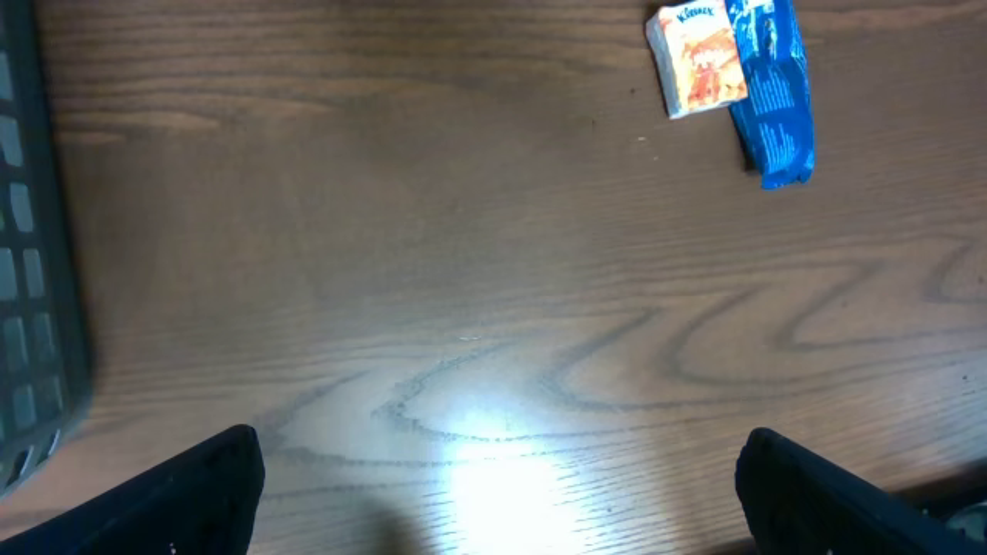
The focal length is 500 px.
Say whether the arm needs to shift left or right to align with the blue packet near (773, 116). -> right
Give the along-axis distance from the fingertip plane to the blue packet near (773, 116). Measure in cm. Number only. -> 29.8
